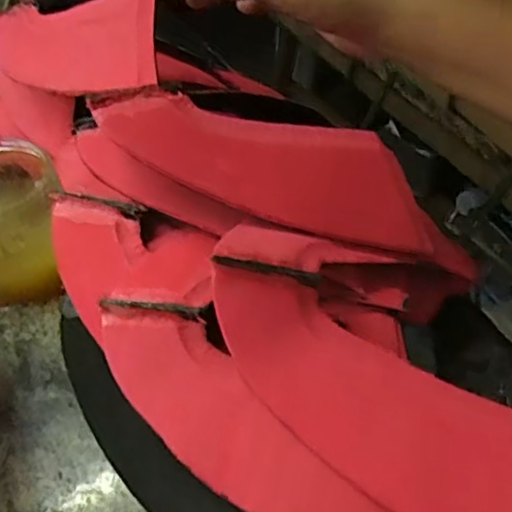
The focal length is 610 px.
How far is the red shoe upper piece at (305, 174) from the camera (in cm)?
32.3
